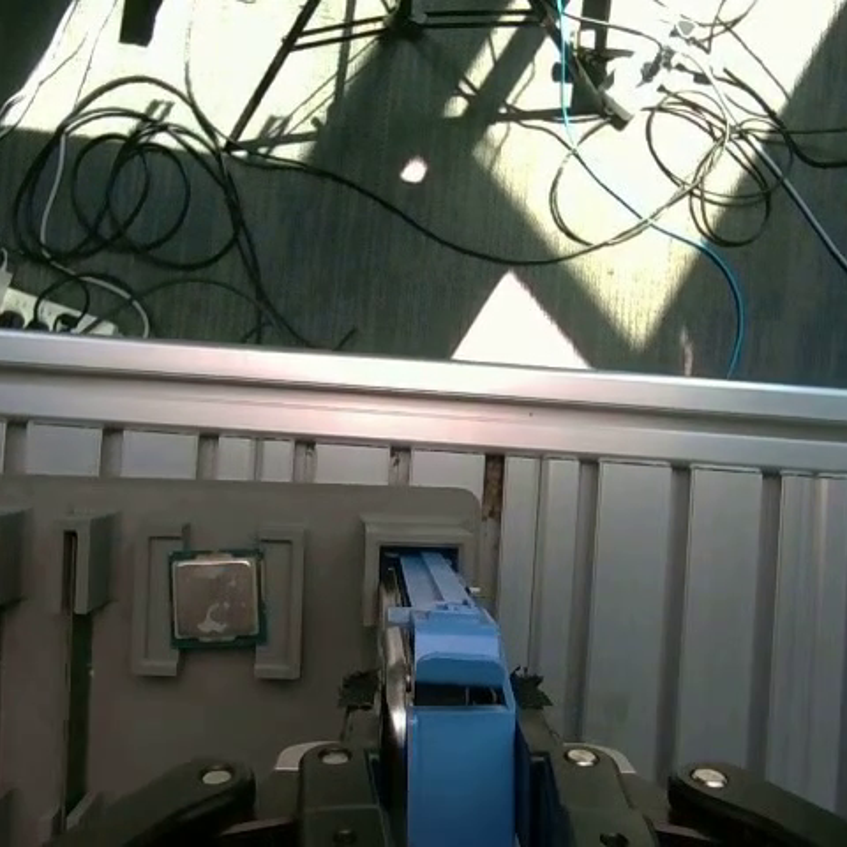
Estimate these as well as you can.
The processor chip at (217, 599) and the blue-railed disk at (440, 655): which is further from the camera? The processor chip, it's more distant.
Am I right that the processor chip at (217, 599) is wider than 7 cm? no
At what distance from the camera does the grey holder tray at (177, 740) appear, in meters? Roughly 0.278 m from the viewpoint.
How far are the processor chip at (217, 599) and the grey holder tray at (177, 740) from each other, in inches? I'd say 2.5 in.
